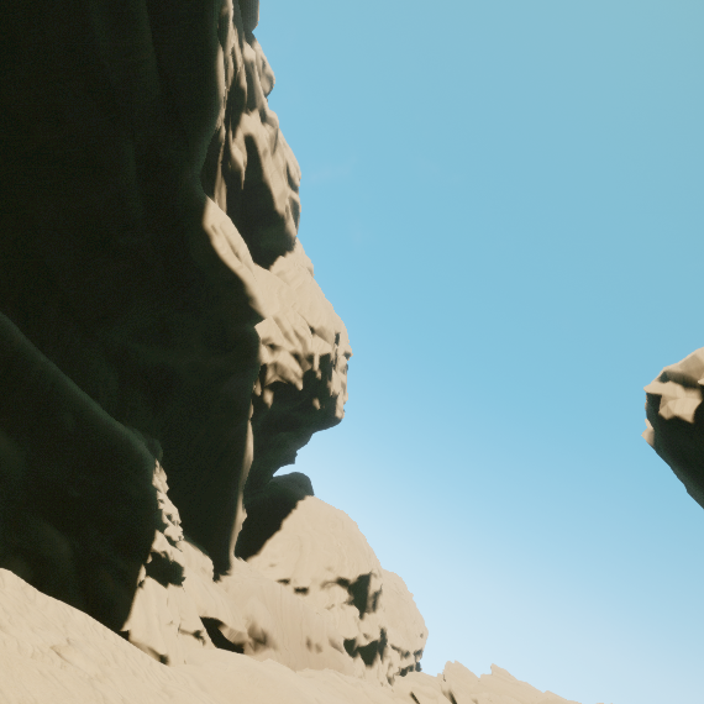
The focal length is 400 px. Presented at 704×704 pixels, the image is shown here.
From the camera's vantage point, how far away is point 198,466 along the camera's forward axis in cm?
2727

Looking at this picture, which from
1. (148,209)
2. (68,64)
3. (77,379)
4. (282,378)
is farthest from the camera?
(282,378)

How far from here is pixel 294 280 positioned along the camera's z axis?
154 feet

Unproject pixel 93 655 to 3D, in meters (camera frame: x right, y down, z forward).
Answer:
(-2.86, 3.33, 4.16)

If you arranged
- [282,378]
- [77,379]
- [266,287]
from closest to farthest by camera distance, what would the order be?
[77,379], [282,378], [266,287]

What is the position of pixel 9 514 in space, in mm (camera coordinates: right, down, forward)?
(-9790, 4624, 10783)

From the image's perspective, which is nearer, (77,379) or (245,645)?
(77,379)

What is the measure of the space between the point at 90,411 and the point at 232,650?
14.9 meters

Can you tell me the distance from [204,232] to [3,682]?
23162 mm

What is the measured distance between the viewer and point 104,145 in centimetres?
1542

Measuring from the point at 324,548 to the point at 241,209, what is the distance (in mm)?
35519

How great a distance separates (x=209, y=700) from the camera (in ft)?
20.9

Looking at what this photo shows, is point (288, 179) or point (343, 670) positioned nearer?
point (343, 670)

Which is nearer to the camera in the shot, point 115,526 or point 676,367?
point 115,526

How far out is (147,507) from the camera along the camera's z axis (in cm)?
1542

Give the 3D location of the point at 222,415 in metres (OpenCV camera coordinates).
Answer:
(-9.56, 4.67, 28.53)

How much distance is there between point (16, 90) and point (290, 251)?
38823 mm

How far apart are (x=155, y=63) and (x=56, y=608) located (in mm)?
19512

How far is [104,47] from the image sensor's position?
14493 mm

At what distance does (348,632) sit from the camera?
3532 centimetres

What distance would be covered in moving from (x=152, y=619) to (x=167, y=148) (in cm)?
2075

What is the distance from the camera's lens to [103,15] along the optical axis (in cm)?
1382

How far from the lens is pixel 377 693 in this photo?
12314mm
